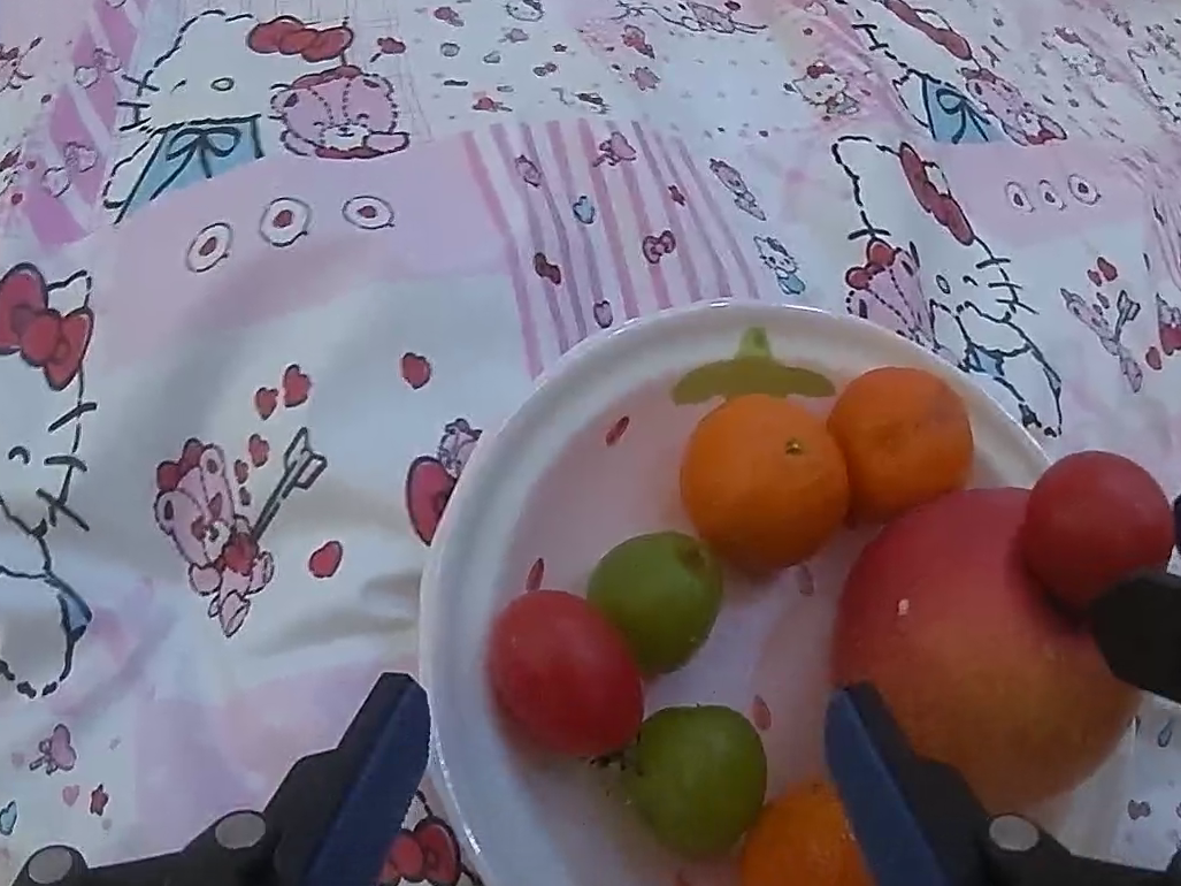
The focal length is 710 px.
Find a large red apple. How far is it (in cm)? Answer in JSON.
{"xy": [978, 643], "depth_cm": 12.5}
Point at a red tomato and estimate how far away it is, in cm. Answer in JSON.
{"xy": [564, 674], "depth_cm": 13.7}
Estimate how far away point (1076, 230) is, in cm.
25.8
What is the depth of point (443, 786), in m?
0.125
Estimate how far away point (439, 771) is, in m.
0.126
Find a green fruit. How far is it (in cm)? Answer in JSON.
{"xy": [697, 793], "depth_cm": 13.8}
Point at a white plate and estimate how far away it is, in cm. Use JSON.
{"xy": [504, 875], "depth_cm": 12.0}
